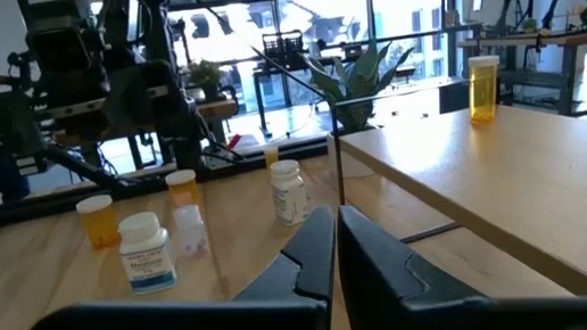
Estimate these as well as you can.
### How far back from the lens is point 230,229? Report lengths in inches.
21.1 inches

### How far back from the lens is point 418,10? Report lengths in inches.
139.4 inches

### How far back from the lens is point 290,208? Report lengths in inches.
20.1 inches

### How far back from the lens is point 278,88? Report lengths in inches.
136.2 inches

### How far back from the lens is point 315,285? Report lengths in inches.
2.5 inches

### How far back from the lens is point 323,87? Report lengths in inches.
25.5 inches

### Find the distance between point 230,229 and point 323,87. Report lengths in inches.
11.4 inches

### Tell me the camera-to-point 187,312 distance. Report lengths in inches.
1.4 inches

